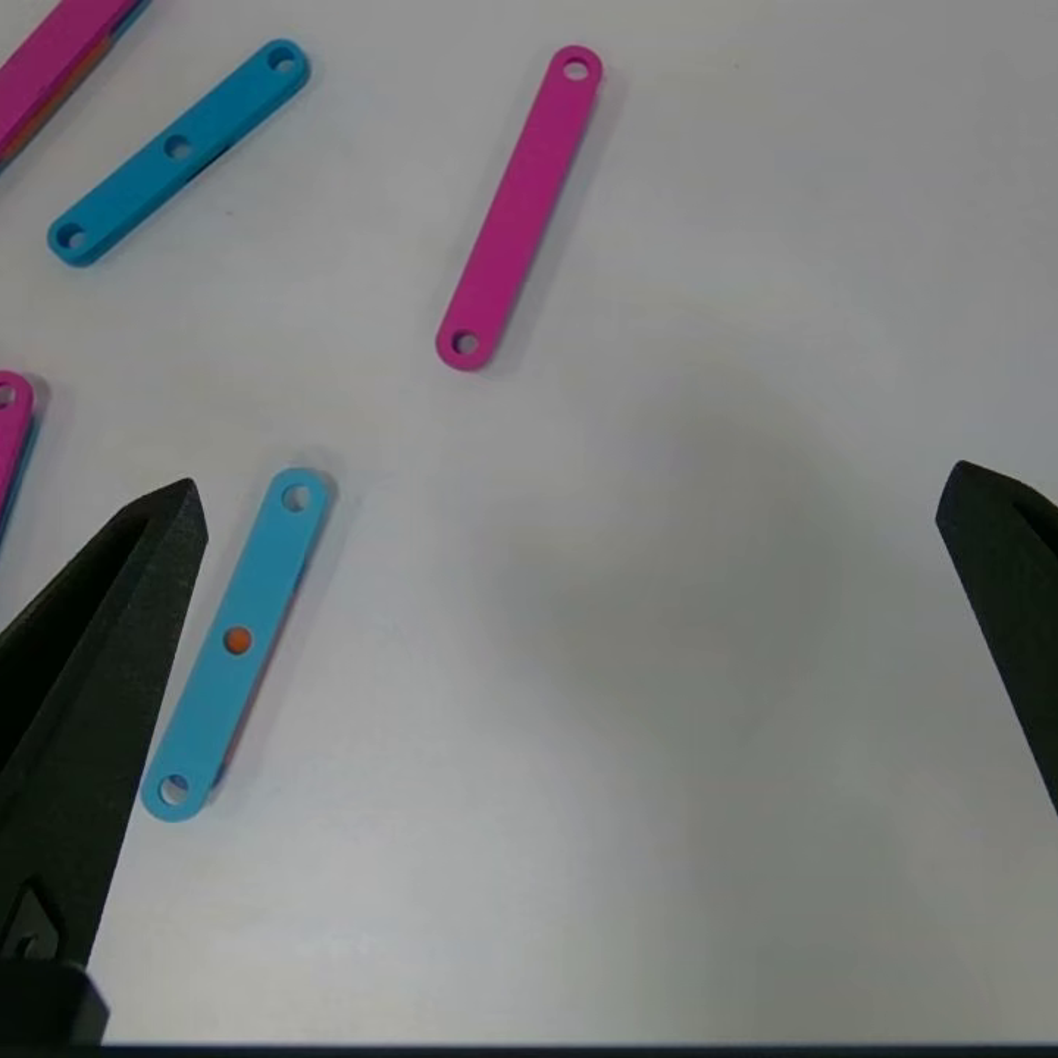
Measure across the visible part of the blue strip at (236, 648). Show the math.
Actual span ≈ 11.9 cm
Edge pixels: (163, 819), (312, 472)
Apparent span = √((312 - 163)² + (819 - 472)²) = 378 px
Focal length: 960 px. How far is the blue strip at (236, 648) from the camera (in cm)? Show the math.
Distance = focal length × actual span / apparent span = 960 × 11.9 / 378 = 30.2 cm
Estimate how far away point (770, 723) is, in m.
0.31
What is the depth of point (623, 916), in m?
0.30
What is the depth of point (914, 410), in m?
0.33
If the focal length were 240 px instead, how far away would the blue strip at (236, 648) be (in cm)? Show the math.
Distance = focal length × actual span / apparent span = 240 × 11.9 / 378 = 7.6 cm
